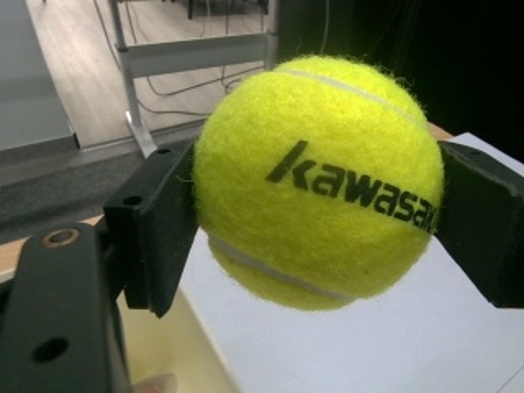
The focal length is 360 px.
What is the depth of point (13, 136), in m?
1.44
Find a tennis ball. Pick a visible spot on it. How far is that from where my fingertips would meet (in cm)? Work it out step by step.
Where the fingertips would meet: at (306, 181), depth ≈ 10.8 cm
Tennis ball: at (318, 166), depth ≈ 6.3 cm
Forward = object depth − fingertip depth = 6.3 − 10.8 = -4.5 cm
Right of the fingertips ≈ 0.0 cm
Down from the fingertips ≈ -0.1 cm
Straight-line distance = √(forward² + right² + down²) = √((-4.5)² + 0.0² + (-0.1)²) = 4.5 cm
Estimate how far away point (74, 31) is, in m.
2.81
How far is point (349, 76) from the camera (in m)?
0.07
